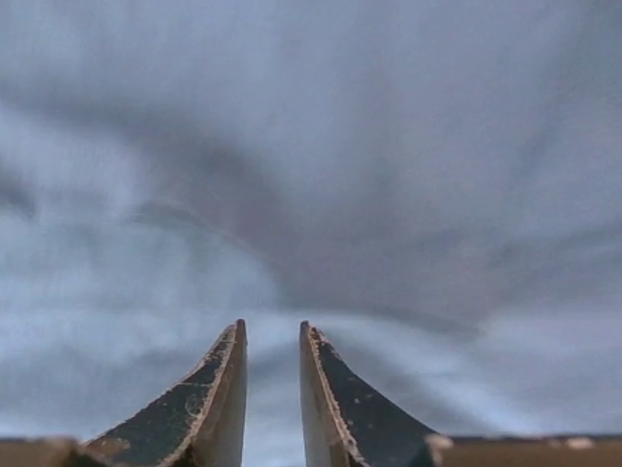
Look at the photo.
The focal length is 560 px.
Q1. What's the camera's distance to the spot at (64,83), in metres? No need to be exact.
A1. 0.18 metres

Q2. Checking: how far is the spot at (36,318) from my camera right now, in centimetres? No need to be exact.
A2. 20 centimetres

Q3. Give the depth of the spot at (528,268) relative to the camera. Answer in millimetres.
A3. 174 millimetres

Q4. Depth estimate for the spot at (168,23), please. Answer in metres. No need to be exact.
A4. 0.17 metres

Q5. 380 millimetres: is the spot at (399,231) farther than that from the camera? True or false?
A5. false

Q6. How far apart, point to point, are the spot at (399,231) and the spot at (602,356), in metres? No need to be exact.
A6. 0.08 metres

